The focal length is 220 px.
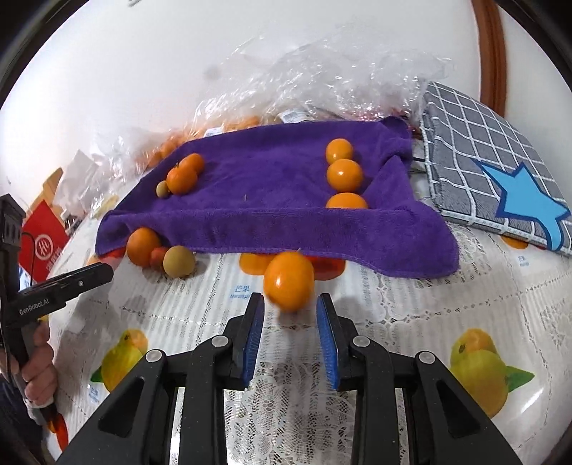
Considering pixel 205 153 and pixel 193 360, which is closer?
pixel 193 360

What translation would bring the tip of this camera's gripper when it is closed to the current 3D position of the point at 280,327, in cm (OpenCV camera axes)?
(-0.7, 1.6, 0.1)

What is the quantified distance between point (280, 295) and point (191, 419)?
8.3cm

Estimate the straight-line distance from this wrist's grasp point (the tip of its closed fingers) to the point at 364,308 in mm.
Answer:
46

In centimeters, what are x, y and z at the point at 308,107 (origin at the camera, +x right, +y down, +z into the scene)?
(2.9, -21.9, 30.7)

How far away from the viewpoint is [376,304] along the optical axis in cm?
12.9

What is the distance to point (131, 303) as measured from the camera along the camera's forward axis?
159 millimetres

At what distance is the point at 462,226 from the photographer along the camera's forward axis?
0.155m

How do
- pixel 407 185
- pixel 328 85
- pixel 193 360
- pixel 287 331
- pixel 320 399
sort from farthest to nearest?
pixel 328 85 → pixel 407 185 → pixel 287 331 → pixel 320 399 → pixel 193 360

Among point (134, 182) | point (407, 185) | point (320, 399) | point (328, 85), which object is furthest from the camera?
point (134, 182)

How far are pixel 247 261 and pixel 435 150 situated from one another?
241 millimetres

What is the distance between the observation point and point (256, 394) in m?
0.102

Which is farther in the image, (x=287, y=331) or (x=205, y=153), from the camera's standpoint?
(x=205, y=153)

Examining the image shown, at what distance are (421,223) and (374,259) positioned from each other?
4.0 centimetres

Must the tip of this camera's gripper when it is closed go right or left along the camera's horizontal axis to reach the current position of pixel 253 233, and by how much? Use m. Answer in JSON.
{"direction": "left", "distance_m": 0.029}

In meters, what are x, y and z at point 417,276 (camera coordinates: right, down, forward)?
(0.088, 0.023, 0.132)

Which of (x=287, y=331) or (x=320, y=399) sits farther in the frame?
(x=287, y=331)

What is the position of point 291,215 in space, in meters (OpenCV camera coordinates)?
(0.001, -0.019, 0.147)

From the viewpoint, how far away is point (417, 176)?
0.217 metres

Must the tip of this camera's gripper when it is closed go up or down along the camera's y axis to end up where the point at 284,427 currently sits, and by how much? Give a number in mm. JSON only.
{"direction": "down", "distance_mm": 60}

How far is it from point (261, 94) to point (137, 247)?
1.173 ft

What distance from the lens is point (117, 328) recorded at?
0.141 meters

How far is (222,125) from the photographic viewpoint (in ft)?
1.182

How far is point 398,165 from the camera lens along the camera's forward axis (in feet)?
0.565

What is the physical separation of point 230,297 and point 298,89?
36.2cm

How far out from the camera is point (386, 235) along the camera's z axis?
0.426ft

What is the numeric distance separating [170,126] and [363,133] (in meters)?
0.484
